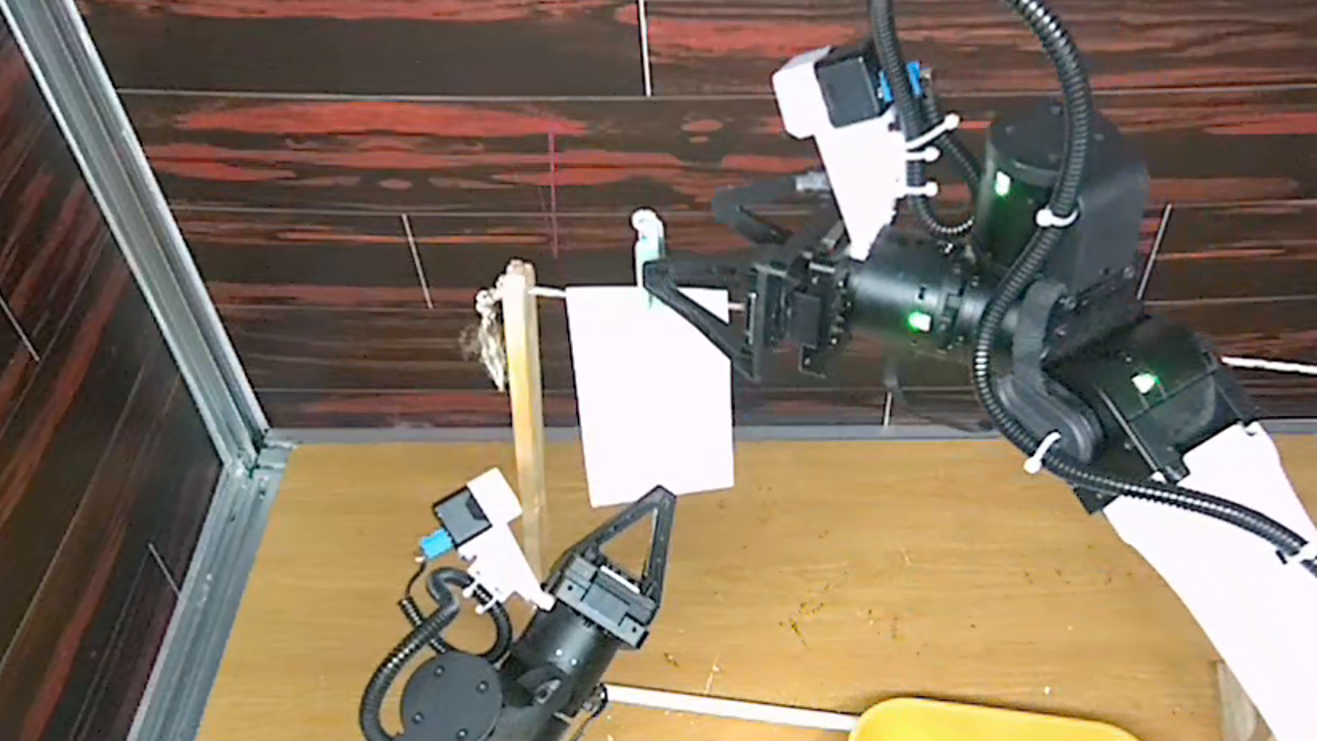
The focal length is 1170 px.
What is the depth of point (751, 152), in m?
0.979
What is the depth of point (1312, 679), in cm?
48.9
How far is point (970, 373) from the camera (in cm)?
53.9
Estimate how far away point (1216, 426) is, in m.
0.513
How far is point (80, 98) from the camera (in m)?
0.932
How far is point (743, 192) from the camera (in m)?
0.640
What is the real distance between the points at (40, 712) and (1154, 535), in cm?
85.1
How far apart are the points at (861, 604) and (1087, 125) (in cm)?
68.9
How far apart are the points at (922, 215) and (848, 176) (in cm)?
4.2
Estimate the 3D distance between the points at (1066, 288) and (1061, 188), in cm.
4.6
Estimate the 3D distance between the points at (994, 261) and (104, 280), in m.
0.833
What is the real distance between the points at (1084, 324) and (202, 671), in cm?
86.7
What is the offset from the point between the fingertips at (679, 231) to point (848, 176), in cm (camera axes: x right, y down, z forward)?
8.3, -0.6, -7.3
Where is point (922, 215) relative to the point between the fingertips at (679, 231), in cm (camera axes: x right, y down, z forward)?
12.0, 0.8, -5.7
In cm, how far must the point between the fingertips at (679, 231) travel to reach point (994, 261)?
18.0
